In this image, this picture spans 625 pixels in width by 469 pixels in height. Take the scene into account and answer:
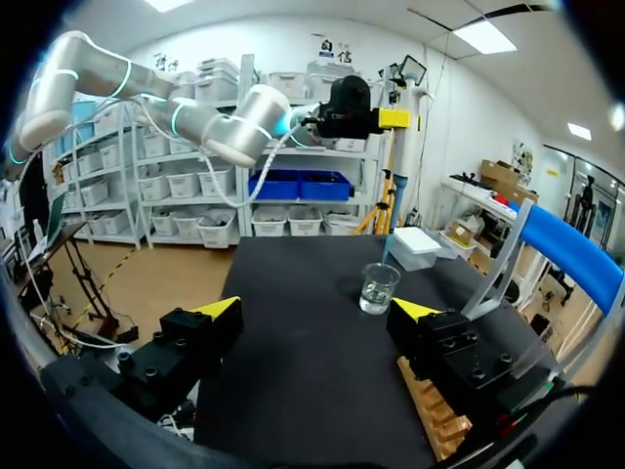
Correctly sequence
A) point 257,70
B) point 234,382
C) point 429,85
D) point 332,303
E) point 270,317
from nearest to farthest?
point 234,382
point 270,317
point 332,303
point 257,70
point 429,85

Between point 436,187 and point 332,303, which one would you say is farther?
point 436,187

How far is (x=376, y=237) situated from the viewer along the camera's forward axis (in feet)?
2.128

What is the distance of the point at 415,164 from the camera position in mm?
2277

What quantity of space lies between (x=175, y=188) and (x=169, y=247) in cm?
68.5

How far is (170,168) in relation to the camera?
1.821m

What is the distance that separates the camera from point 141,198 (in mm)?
1509

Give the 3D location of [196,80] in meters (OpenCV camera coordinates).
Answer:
(-1.019, -1.256, 1.183)

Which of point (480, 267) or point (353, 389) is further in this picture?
point (480, 267)

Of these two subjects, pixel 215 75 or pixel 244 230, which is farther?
pixel 244 230

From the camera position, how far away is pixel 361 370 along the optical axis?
9.88 inches

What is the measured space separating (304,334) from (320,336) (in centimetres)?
2.8

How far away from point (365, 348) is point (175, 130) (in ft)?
1.941

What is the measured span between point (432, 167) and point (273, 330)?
9.053 feet

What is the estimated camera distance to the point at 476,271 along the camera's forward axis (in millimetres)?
479

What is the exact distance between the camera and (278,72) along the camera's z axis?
1.248m

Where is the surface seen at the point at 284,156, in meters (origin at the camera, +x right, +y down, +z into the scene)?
(-0.342, -0.763, 2.083)

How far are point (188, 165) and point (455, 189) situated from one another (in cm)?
296.9

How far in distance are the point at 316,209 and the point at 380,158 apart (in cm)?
82.9

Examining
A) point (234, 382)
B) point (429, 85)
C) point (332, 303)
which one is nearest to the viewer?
point (234, 382)

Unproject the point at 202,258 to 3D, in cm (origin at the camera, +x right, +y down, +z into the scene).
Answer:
(-107.0, 27.8, 170.7)

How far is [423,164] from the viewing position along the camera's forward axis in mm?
2308

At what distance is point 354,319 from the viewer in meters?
0.351
